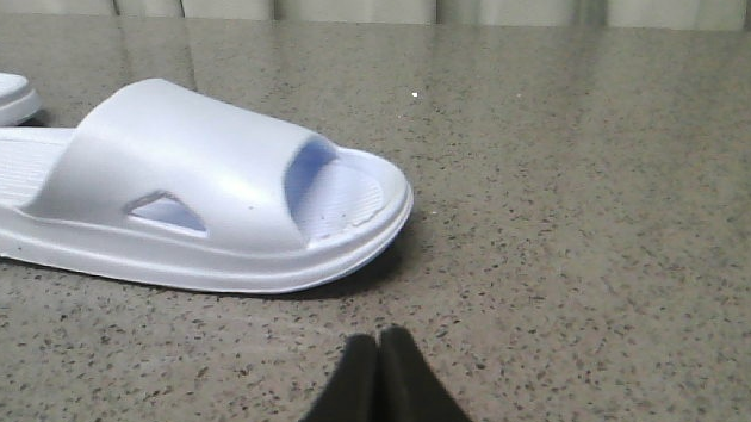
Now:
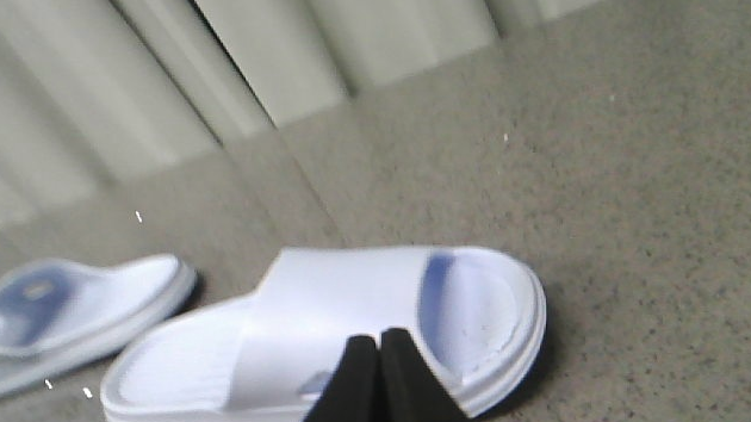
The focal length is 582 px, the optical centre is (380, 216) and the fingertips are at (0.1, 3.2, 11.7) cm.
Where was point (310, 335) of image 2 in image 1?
[152, 157]
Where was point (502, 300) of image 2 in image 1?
[370, 196]
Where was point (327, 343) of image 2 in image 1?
[171, 170]
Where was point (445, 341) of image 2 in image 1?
[302, 217]
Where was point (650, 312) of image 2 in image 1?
[498, 252]
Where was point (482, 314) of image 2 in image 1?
[345, 205]
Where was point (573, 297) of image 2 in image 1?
[434, 225]
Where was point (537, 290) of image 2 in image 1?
[408, 191]
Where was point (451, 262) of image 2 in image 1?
[330, 159]
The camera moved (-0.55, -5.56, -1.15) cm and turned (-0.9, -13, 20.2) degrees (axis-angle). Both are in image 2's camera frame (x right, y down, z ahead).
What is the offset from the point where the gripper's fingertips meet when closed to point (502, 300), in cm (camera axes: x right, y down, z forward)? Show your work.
Same point in image 1: (370, 196)
Lens distortion: small
Corrected for the turn = (370, 196) rotated by (0.9, 13, -20.2) degrees = (493, 168)
Parallax in y = 168 - 300 = -132 px
Pixels from centre = 168 - 216 = -48 px
Depth = (focal length * move down - pixels from centre * move ahead) / parallax = (582 * (-5.56) - (-48) * (-1.15)) / (-132) = (-3235.92 - 55.2) / (-132) = -3291.12 / (-132) = 24.9 cm
Right of the camera = (x - centre x) * depth / focal length = (502 - 380) * 24.9 / 582 = 5.2 cm
Down from the camera = (y - centre y) * depth / focal length = (300 - 216) * 24.9 / 582 = 3.6 cm
Offset = (right, down, depth) - fingertips = (5.2, 3.6, 24.9) - (0.1, 3.2, 11.7) = (5.1, 0.4, 13.2) cm
Would closing now pinch that exact spot? no
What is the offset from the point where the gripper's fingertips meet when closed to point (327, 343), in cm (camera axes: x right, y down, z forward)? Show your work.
Same point in image 1: (171, 170)
Lens distortion: small
Corrected for the turn = (171, 170) rotated by (0.9, 13, -20.2) degrees = (304, 212)
Parallax in y = 212 - 343 = -131 px
Pixels from centre = 212 - 216 = -4 px
Depth = (focal length * move down - pixels from centre * move ahead) / parallax = (582 * (-5.56) - (-4) * (-1.15)) / (-131) = (-3235.92 - 4.6) / (-131) = -3240.52 / (-131) = 24.7 cm
Right of the camera = (x - centre x) * depth / focal length = (327 - 380) * 24.7 / 582 = -2.2 cm
Down from the camera = (y - centre y) * depth / focal length = (343 - 216) * 24.7 / 582 = 5.4 cm
Offset = (right, down, depth) - fingertips = (-2.2, 5.4, 24.7) - (0.1, 3.2, 11.7) = (-2.3, 2.2, 13.0) cm
Would closing now pinch that exact spot? no
